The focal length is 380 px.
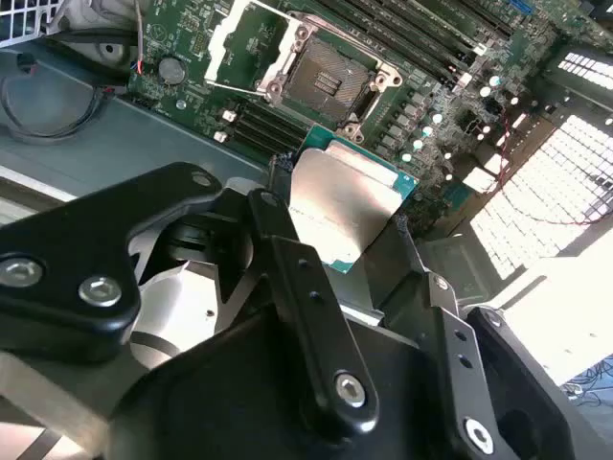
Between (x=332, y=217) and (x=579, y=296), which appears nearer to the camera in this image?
(x=332, y=217)

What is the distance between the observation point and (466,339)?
0.303ft

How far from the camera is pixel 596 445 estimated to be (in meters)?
0.08

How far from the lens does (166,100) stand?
1.036ft

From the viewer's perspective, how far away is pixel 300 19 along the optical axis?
0.28 m

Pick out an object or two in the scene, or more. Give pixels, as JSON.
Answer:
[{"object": "cpu cover", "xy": [232, 40]}]

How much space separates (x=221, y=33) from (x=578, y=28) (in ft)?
0.75

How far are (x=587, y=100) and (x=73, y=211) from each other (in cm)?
32.0

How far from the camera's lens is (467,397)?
75 mm

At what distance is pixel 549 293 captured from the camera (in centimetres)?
24.7

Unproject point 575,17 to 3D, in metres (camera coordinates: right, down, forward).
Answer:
(0.161, -0.125, 0.224)

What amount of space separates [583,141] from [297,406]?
28.8 cm

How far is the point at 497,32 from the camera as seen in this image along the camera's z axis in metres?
0.27

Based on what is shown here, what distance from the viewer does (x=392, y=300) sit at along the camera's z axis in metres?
0.13

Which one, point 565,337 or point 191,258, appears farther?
point 565,337

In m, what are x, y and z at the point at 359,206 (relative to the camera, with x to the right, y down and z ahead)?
(0.022, -0.009, 0.155)

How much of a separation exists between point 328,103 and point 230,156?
9.6 cm
